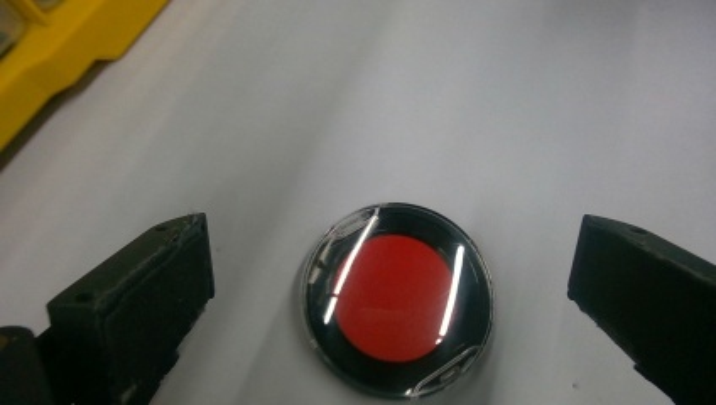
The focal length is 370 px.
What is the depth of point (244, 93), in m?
0.165
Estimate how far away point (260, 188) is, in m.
0.146
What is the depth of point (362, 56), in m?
0.173
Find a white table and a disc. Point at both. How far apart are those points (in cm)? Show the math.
White table: at (471, 102), depth: about 16.1 cm
Disc: at (397, 299), depth: about 11.8 cm
Difference in the image plane: about 8.4 cm
Depth difference = 16.1 - 11.8 = 4.3 cm
Total distance = sqrt(difference in the image plane^2 + depth difference^2) = sqrt(8.4^2 + 4.3^2) = 9.4 cm
